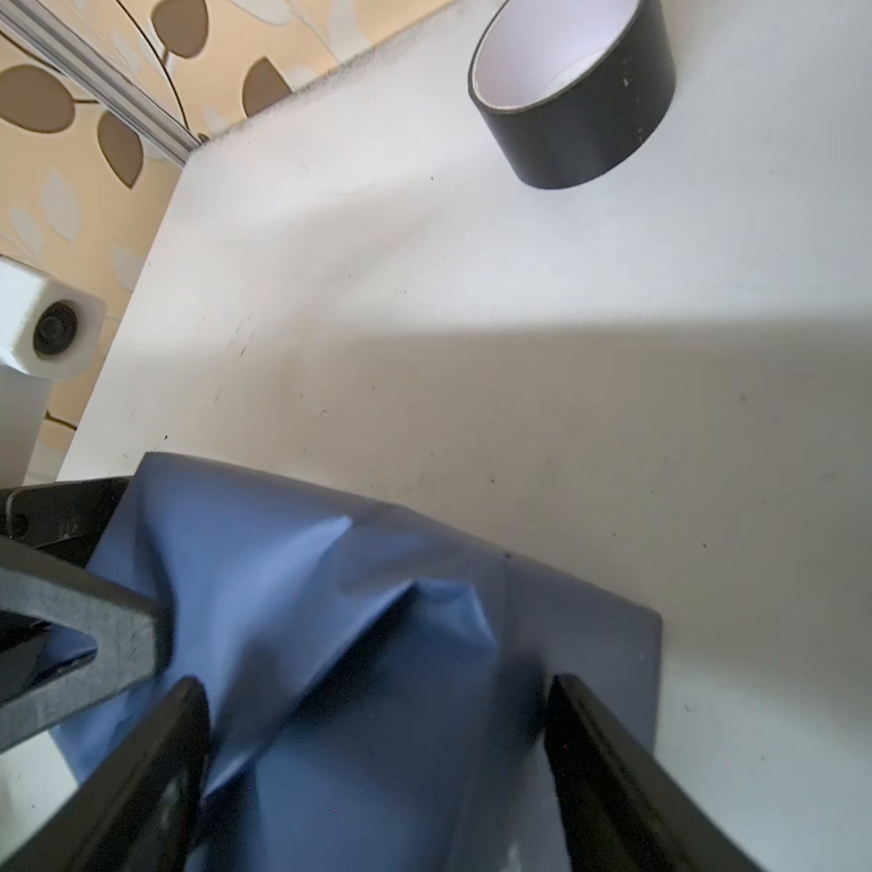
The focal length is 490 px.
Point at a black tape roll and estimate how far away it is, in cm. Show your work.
Position in the image: (569, 91)
Edges: (469, 95), (673, 95)
Apparent span = 673 - 469 = 204 px
Real span ≈ 9.1 cm
Distance from the camera = focal length * real span / apparent span = 490 * 9.1 / 204 = 21.9 cm
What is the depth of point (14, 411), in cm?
16.9
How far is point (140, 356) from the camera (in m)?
0.542
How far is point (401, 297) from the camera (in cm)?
30.0
